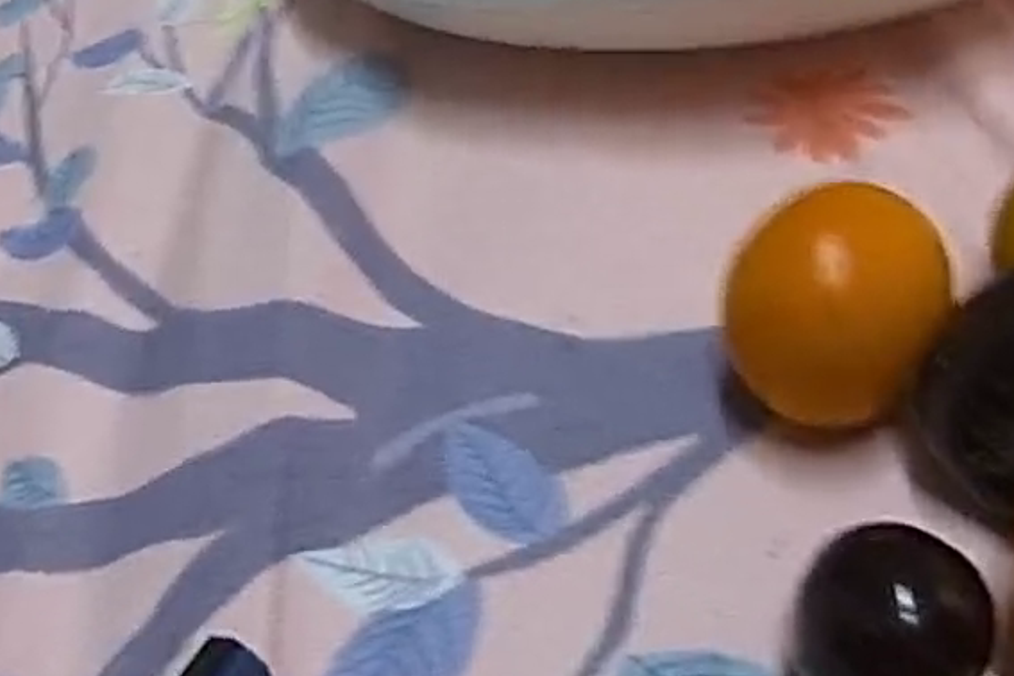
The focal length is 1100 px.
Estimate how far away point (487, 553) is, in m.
0.17
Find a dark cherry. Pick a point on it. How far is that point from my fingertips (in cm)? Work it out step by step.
Where the fingertips would meet: pixel (665, 630), depth ≈ 13.1 cm
Dark cherry: pixel (886, 621), depth ≈ 12.9 cm
Forward = object depth - fingertip depth = 12.9 - 13.1 = -0.2 cm
Right of the fingertips ≈ 2.7 cm
Down from the fingertips ≈ -0.1 cm
Distance = √(forward² + right² + down²) = √((-0.2)² + 2.7² + (-0.1)²) = 2.7 cm
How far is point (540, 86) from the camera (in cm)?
25.0
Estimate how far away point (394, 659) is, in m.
0.16
